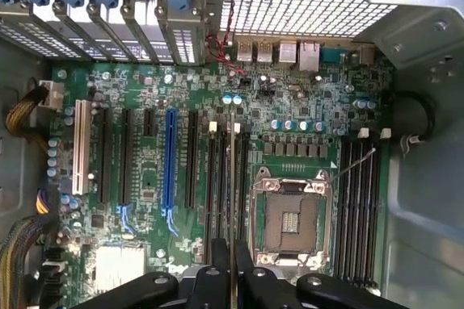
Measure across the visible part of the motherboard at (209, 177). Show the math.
Actual size ≈ 31.8 cm
Opposite edges: (50, 185), (386, 169)
Apparent size = sqrt((386 - 50)^2 + (185 - 169)^2) = 336 px
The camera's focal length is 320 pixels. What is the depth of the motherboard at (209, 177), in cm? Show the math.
Distance = focal length * actual size / apparent size = 320 * 31.8 / 336 = 30.3 cm
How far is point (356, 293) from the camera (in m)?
0.093
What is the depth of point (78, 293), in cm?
30.2
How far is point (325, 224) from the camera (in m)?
0.299
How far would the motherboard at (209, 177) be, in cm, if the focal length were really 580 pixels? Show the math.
Distance = focal length * actual size / apparent size = 580 * 31.8 / 336 = 54.9 cm
